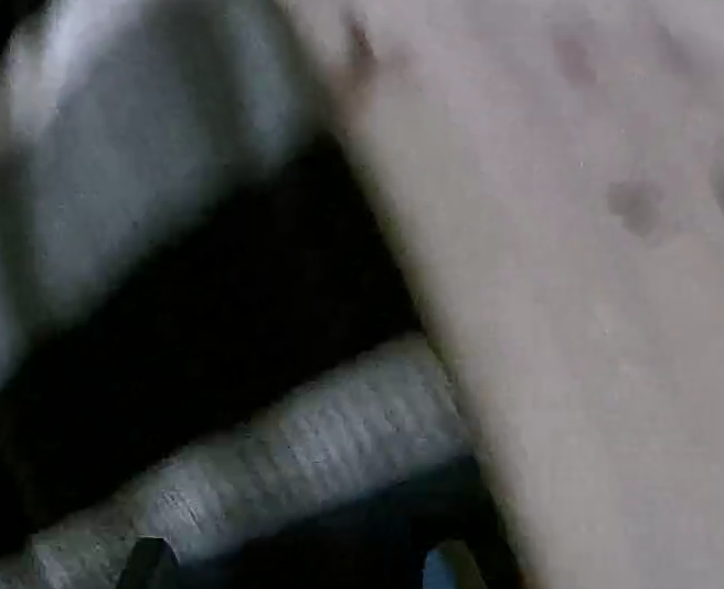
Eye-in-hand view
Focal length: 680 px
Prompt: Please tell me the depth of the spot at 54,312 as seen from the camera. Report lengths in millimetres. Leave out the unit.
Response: 243

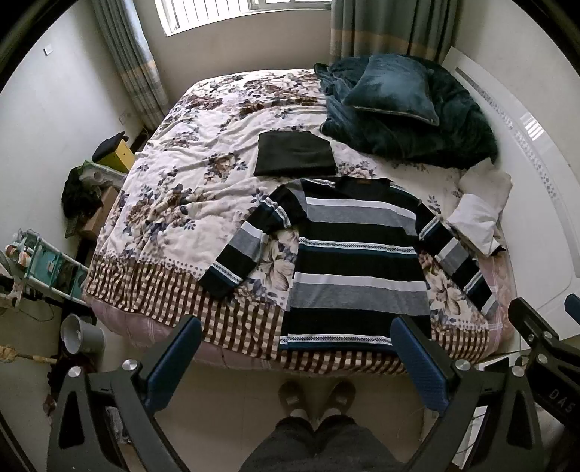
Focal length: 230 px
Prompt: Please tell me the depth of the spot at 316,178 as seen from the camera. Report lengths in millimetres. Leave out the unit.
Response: 841

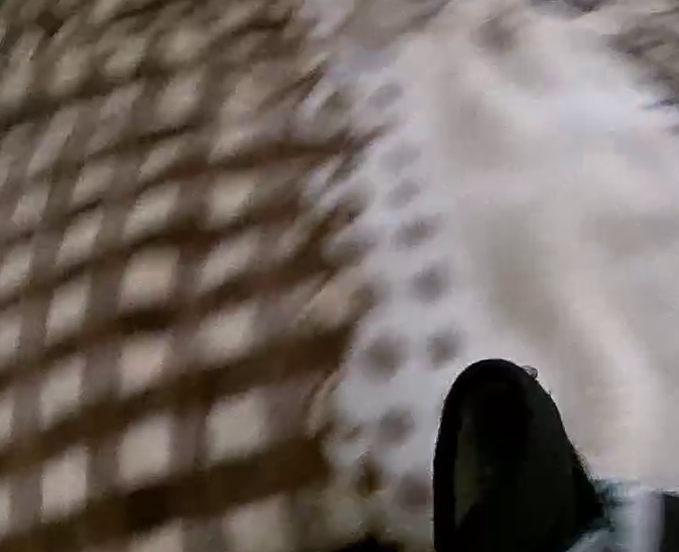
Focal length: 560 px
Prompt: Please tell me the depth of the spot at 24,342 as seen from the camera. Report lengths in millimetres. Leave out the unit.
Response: 179

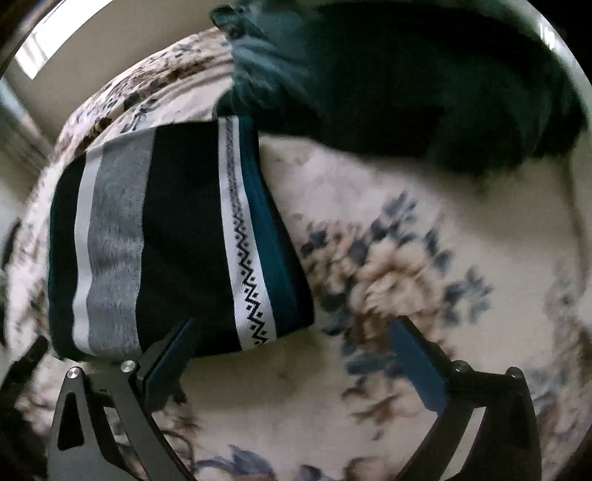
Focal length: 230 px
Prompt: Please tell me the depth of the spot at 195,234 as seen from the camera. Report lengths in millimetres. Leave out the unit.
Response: 167

